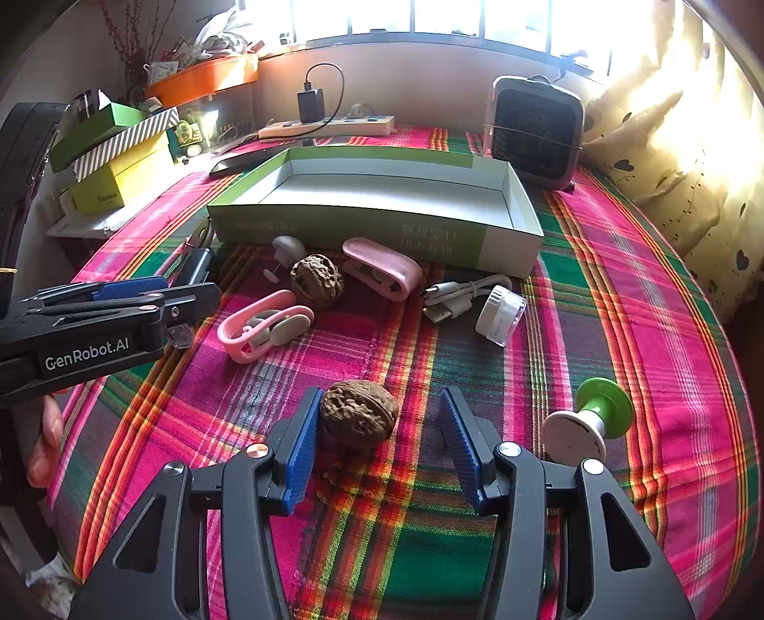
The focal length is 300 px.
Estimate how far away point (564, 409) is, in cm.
12.0
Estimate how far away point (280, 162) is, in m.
0.27
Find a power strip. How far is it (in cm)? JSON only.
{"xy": [370, 126], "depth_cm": 42.0}
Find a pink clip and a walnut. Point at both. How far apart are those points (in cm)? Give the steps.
Pink clip: at (377, 265), depth: about 15.5 cm
Walnut: at (359, 412), depth: about 10.2 cm
Offset across the image: about 6.2 cm
Depth offset = 15.5 - 10.2 = 5.3 cm
Total distance = sqrt(offset across the image^2 + depth offset^2) = sqrt(6.2^2 + 5.3^2) = 8.2 cm
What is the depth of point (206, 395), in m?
0.13
